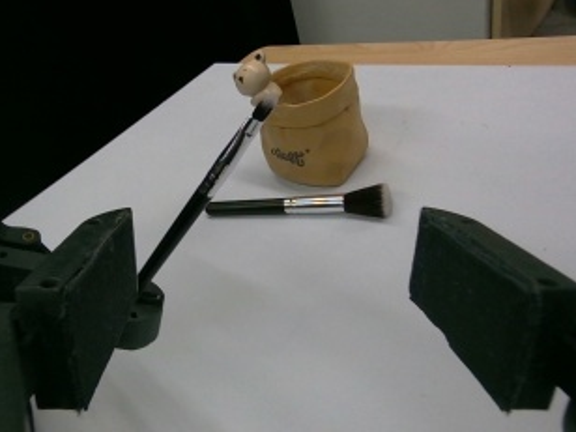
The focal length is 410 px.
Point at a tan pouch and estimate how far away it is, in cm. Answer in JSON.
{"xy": [316, 124], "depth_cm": 28.3}
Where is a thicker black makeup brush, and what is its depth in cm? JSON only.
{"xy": [302, 204], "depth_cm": 30.3}
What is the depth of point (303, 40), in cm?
160.6
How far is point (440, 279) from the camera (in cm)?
9.2
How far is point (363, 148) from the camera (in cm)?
31.7
